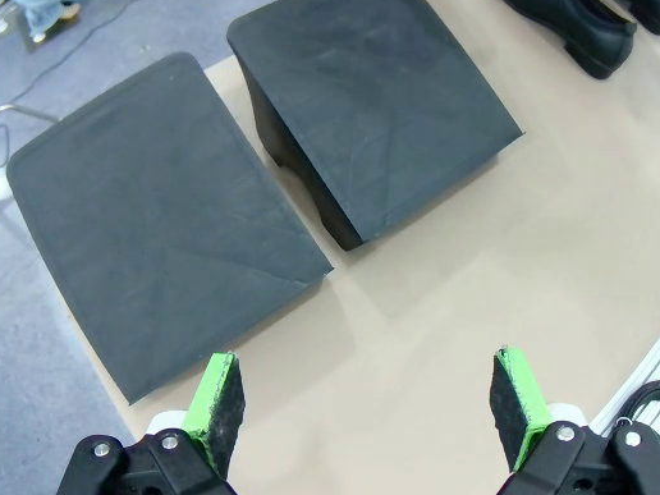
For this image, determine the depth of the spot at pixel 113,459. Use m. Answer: 0.084 meters
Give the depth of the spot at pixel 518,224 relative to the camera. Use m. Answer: 0.475 meters
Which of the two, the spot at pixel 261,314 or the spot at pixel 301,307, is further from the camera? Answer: The spot at pixel 301,307
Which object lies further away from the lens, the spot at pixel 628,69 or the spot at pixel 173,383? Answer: The spot at pixel 628,69
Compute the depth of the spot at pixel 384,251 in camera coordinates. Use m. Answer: 0.461 meters
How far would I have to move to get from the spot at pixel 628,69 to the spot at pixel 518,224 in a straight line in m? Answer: 0.373 meters
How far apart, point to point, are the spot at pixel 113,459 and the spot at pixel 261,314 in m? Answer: 0.291 meters
